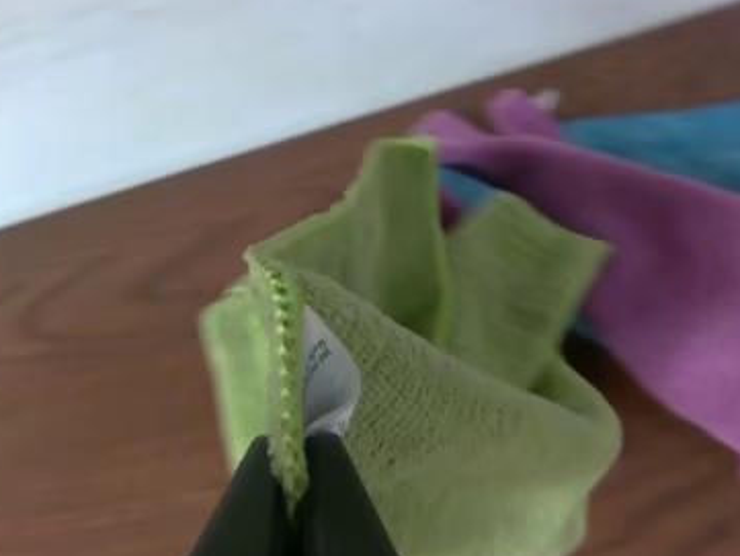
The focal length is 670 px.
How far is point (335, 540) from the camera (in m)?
0.064
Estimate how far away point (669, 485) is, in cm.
33.2
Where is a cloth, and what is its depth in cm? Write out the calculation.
Location: (704, 310)
Opposite edges: (592, 325), (725, 191)
Span in the image = sqrt((725 - 592)^2 + (325 - 191)^2) = 189 px
True span ≈ 9.1 cm
Depth = focal length * true span / span in the image = 670 * 9.1 / 189 = 32.3 cm
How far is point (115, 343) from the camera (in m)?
0.499
